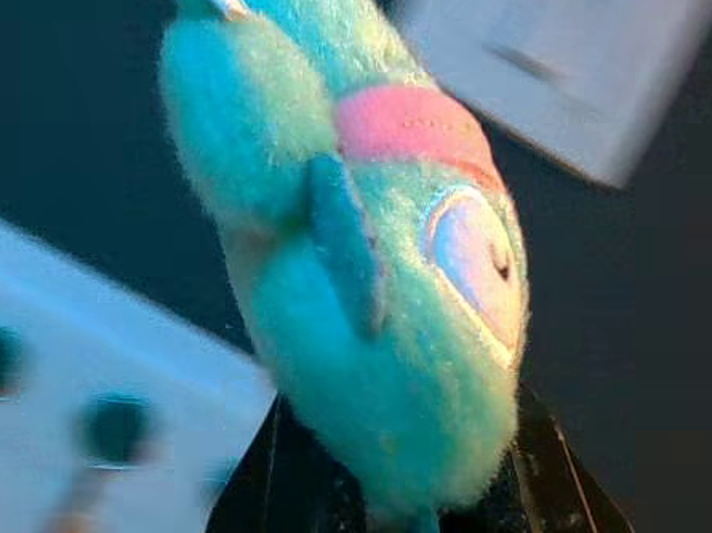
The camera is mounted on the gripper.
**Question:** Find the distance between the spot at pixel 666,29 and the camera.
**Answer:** 24.7 cm

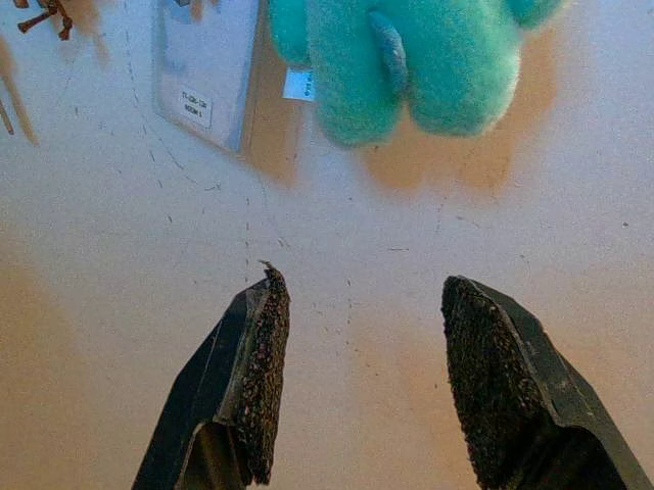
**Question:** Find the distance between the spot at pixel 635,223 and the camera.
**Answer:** 18.3 cm

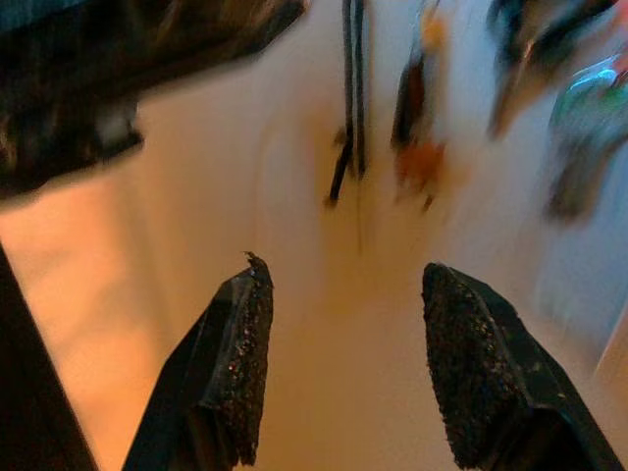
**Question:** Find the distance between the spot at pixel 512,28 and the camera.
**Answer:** 13.9 cm

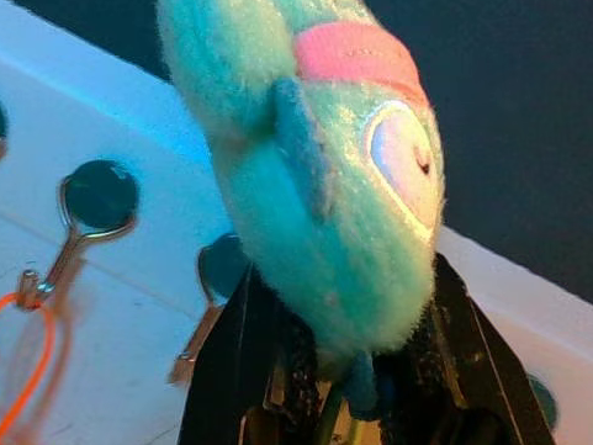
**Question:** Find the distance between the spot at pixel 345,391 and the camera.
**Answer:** 7.7 cm

